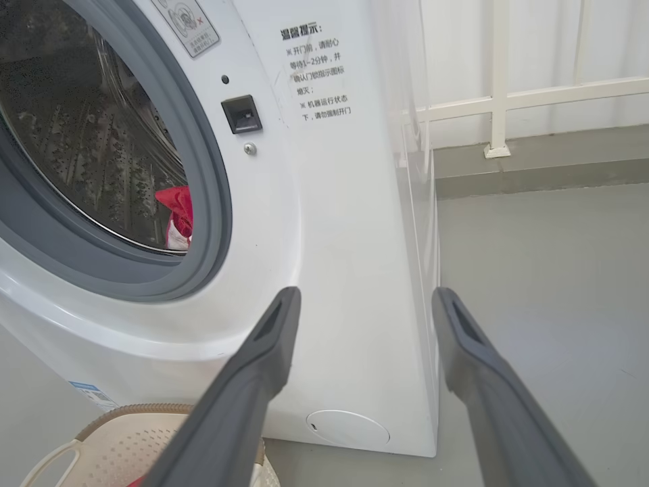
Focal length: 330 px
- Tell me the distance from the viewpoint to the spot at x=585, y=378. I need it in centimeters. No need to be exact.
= 43
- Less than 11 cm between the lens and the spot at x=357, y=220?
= No.
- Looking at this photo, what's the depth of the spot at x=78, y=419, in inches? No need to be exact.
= 25
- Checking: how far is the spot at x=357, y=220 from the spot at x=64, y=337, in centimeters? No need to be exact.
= 44
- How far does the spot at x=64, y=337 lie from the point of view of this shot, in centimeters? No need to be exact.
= 44
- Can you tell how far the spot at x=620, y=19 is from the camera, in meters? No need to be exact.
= 0.64
